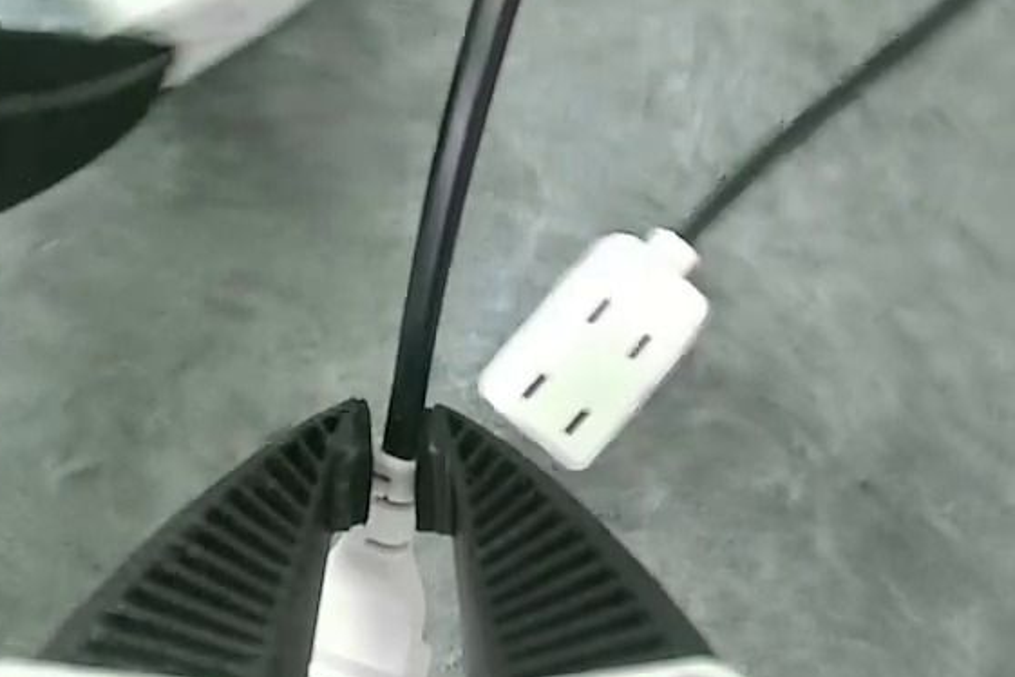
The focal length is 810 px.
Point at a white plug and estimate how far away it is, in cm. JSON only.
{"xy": [578, 370], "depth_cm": 17.9}
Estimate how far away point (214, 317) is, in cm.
19.8
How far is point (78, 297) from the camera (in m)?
0.197
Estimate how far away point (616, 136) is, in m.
0.199
